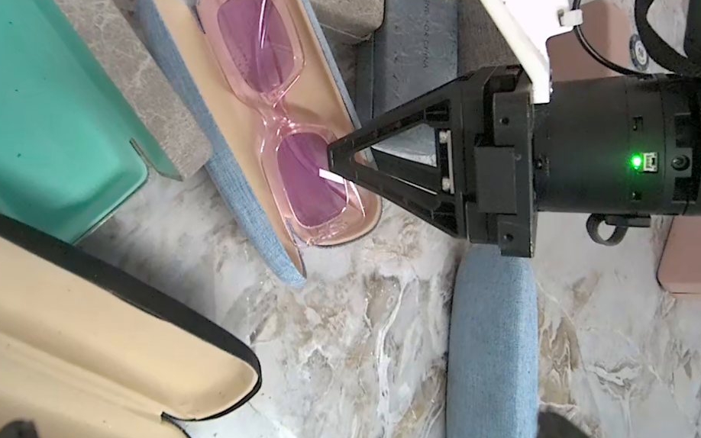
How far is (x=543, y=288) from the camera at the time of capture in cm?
47.3

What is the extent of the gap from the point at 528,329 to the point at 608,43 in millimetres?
228

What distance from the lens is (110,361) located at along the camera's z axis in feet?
0.780

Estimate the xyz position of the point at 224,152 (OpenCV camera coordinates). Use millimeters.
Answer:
(-60, -29, 233)

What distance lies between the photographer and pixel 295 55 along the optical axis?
265 mm

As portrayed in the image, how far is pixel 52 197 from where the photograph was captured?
22.1cm

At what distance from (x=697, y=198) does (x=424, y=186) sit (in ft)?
0.350

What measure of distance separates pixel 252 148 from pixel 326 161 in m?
0.046

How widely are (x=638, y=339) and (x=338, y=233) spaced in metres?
0.420

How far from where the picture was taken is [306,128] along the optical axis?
0.904ft

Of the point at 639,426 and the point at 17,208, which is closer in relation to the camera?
the point at 17,208

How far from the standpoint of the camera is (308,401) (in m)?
0.314

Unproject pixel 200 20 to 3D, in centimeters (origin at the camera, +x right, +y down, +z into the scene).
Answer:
(-7.9, -9.6, 25.0)

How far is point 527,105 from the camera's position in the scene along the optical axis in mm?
202

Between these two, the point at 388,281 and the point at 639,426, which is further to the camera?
the point at 639,426

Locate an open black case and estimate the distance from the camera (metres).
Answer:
[21, 371], 0.215 metres

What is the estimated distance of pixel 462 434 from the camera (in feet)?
1.221

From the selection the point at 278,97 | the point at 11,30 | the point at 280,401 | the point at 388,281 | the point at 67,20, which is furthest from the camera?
the point at 388,281
